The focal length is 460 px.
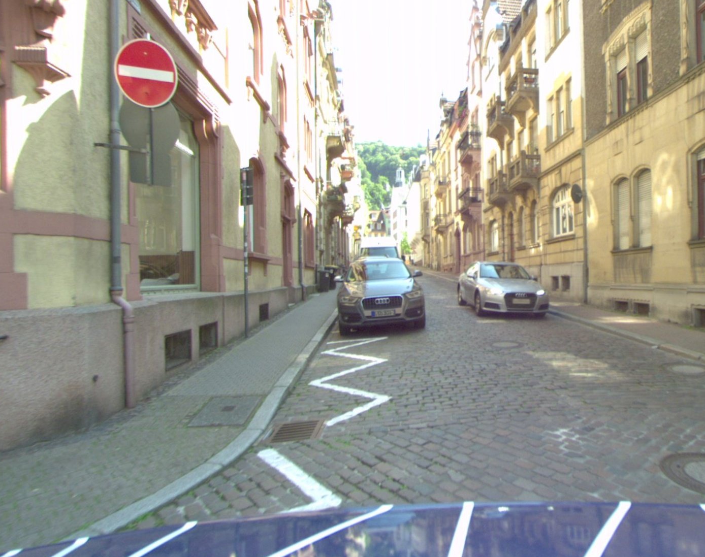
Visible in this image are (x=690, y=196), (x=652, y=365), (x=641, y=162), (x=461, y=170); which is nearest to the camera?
(x=652, y=365)

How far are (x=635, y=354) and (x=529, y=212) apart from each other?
12622mm

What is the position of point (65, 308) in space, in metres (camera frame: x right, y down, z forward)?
(-2.41, 0.26, 4.90)

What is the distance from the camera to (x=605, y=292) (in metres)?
11.5

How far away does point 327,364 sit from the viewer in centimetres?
798

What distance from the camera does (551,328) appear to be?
31.9ft

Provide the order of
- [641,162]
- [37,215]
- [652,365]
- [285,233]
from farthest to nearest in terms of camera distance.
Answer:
[285,233], [641,162], [652,365], [37,215]

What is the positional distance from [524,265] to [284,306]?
10936 millimetres

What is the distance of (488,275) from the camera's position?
46.5ft

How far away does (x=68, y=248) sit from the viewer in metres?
4.93

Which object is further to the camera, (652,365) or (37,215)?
(652,365)

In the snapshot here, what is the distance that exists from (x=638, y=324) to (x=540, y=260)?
27.0 ft

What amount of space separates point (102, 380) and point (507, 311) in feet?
27.1

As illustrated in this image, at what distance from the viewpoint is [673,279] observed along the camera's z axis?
8.55m

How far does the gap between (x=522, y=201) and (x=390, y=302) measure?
12.1 metres

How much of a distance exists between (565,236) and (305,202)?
9.80 m

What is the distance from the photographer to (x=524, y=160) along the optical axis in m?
16.8

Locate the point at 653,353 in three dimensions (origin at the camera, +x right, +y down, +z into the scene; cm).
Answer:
(510, 129, 687)

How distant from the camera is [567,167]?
1408 centimetres

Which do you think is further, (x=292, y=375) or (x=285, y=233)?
(x=285, y=233)

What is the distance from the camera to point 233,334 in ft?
30.3

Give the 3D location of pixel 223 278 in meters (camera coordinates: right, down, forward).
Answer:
(-2.11, -0.01, 9.10)

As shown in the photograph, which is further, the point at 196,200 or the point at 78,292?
the point at 196,200
